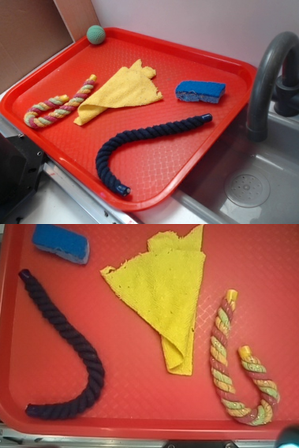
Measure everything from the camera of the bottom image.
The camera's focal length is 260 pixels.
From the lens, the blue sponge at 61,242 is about two hundred eighty-one millimetres away.
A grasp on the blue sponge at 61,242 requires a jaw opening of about thirty millimetres.
